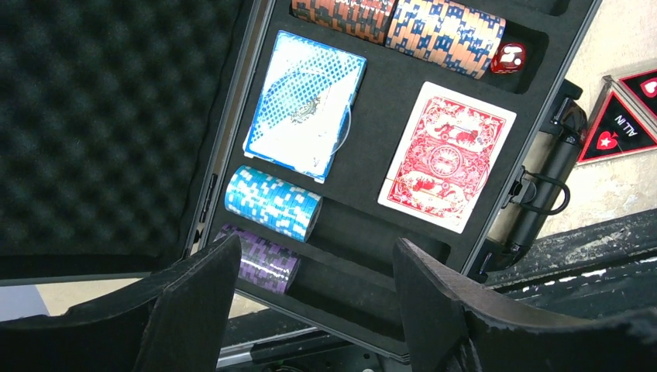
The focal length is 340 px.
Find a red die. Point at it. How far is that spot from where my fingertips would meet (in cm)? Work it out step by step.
Where the fingertips would meet: at (316, 242), depth ≈ 14.8 cm
Red die: at (507, 63), depth ≈ 22.8 cm
Forward = object depth − fingertip depth = 22.8 − 14.8 = 8.0 cm
Right of the fingertips ≈ 12.8 cm
Down from the fingertips ≈ -10.9 cm
Straight-line distance = √(forward² + right² + down²) = √(8.0² + 12.8² + (-10.9)²) = 18.6 cm
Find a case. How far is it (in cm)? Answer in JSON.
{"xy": [135, 74], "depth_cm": 22.7}
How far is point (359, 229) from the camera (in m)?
0.280
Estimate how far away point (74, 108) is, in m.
0.215
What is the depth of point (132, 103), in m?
0.233
